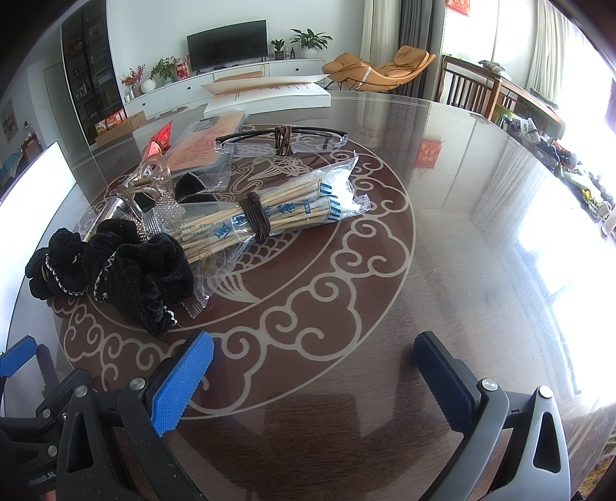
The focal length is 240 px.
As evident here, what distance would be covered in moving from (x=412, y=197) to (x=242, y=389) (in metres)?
0.19

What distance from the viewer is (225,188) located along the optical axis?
0.19 meters

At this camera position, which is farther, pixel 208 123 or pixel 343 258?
pixel 208 123

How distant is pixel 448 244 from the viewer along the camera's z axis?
0.16 m

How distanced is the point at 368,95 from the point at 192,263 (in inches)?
19.15

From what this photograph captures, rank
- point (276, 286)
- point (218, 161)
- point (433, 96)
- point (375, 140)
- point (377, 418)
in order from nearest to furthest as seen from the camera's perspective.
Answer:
point (377, 418) → point (276, 286) → point (218, 161) → point (375, 140) → point (433, 96)

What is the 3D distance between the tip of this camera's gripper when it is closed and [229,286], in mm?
56

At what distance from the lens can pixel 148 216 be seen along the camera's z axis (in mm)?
128

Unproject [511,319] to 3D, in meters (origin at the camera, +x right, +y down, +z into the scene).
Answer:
(0.139, 0.039, 0.117)

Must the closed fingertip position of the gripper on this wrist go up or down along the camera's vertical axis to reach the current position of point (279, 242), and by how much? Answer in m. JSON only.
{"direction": "up", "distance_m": 0.050}

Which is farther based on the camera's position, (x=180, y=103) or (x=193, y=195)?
(x=180, y=103)

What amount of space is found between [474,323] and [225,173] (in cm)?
23.1

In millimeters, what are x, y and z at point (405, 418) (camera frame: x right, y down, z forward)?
(46, 76, 90)

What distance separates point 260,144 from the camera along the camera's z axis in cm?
22.7

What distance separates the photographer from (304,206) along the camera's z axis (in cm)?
13.8

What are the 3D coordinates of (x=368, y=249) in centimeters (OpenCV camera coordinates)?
(3.8, -0.9, 15.3)

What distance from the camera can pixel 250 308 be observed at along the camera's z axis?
0.418 ft

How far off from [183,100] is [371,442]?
3031 millimetres

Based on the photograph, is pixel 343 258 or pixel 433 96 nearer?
pixel 343 258

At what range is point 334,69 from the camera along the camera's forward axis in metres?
1.42

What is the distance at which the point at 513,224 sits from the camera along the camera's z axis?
176 mm

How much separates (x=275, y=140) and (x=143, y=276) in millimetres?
192

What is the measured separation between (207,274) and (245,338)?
1.99 inches

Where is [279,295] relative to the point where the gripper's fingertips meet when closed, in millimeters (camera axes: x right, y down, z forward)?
(-19, -18, 4)

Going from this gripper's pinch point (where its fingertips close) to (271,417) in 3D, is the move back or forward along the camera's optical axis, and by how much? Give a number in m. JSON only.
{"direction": "back", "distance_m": 0.036}

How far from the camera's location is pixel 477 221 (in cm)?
17.3

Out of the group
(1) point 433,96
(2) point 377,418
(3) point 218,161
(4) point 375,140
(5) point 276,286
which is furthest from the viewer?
(1) point 433,96
